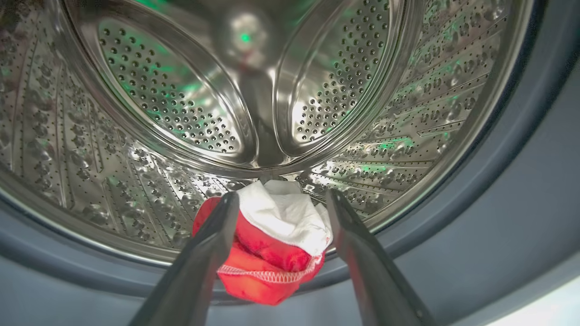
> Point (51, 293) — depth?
13.1 centimeters
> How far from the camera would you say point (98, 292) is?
15.2 centimeters
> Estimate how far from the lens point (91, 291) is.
15.0 centimeters
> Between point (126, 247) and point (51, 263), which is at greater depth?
point (126, 247)
